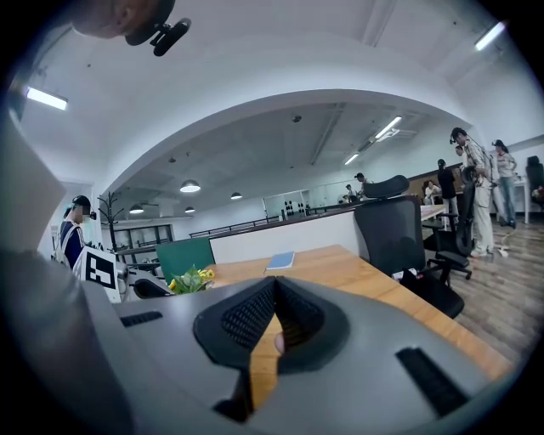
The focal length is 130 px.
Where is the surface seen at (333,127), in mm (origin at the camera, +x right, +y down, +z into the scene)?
(1728, -2580, 3161)

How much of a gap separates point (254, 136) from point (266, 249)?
11.718 feet

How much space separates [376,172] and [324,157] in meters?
2.247

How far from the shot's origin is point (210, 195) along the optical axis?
17.561ft

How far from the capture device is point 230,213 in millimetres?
5273

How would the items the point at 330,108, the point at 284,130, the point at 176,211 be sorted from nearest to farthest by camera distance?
the point at 330,108 < the point at 284,130 < the point at 176,211

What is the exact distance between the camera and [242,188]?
5.295 meters

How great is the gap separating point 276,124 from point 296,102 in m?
2.406

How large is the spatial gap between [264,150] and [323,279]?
4.557 metres

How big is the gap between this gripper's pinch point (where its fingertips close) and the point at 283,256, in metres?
0.739

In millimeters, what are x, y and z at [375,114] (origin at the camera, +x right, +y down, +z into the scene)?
(2816, -2817, 2481)

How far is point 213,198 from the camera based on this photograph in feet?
17.525

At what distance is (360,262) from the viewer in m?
0.519

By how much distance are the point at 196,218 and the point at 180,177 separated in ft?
6.394

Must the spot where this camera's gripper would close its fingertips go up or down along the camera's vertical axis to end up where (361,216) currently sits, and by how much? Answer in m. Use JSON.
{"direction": "up", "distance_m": 0.040}

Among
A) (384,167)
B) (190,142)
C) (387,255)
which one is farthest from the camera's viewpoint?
(384,167)

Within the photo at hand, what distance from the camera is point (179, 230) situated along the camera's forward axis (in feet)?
17.690

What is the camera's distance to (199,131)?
1136 millimetres

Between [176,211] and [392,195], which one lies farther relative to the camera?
[176,211]

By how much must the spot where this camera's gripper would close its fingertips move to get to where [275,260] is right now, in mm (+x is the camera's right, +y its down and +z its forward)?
(12, 235, 668)

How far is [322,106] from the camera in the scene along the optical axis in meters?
2.499

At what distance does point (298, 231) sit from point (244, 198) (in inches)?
184.46

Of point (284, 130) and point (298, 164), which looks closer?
point (284, 130)

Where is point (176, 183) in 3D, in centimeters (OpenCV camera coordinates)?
(-421.1, -130.2, 461.7)

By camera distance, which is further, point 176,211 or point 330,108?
point 176,211

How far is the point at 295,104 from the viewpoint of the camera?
1.057 m

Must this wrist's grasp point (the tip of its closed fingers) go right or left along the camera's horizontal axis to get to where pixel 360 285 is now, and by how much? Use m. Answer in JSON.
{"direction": "right", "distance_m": 0.310}
